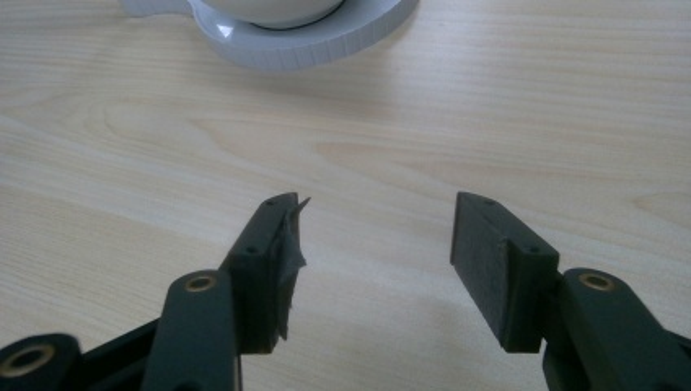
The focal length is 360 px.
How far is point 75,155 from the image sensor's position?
218 millimetres

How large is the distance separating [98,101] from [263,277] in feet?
0.798

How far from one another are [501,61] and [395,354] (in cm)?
16.7

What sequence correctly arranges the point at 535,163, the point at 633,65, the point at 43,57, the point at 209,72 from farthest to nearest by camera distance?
the point at 43,57 → the point at 209,72 → the point at 633,65 → the point at 535,163

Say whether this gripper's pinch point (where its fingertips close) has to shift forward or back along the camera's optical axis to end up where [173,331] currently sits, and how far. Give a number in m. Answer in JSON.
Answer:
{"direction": "back", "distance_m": 0.058}

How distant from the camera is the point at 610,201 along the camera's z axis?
0.148m

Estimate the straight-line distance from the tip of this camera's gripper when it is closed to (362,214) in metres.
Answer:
0.052

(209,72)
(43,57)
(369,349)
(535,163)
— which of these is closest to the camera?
(369,349)

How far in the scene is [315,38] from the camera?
0.216 meters

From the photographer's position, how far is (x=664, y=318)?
123mm

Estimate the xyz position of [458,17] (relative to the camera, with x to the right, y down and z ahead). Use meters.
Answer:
(0.073, -0.114, 0.226)

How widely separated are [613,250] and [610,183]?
0.032 m

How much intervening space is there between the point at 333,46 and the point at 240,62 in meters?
0.065

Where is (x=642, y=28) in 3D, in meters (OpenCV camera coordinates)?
(0.165, -0.092, 0.195)

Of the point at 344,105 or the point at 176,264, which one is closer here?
the point at 176,264

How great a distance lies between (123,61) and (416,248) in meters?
0.258

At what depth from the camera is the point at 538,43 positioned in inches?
7.96

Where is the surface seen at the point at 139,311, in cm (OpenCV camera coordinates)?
(-9.2, 5.2, 15.8)

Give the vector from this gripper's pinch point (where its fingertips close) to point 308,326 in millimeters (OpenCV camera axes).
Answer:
(-23, 46, 30)

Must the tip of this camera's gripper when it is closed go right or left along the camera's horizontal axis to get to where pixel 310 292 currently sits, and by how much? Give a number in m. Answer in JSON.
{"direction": "left", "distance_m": 0.023}

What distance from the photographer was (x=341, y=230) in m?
0.162

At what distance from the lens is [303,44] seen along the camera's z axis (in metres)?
0.215

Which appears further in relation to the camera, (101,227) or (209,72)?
(209,72)

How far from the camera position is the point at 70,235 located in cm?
18.6

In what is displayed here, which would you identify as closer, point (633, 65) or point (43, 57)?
point (633, 65)

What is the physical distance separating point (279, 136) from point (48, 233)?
13.5 cm

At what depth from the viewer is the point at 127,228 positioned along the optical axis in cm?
18.2
